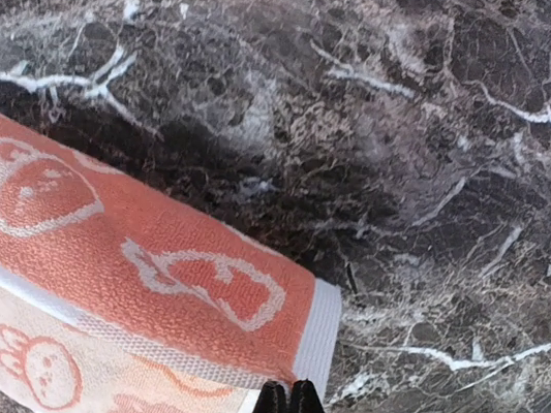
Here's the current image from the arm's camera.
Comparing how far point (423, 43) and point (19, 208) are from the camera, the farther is point (423, 43).
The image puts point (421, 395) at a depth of 0.18 m.
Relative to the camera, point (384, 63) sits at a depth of 0.17 m.
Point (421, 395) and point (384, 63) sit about 0.19 m from each other.
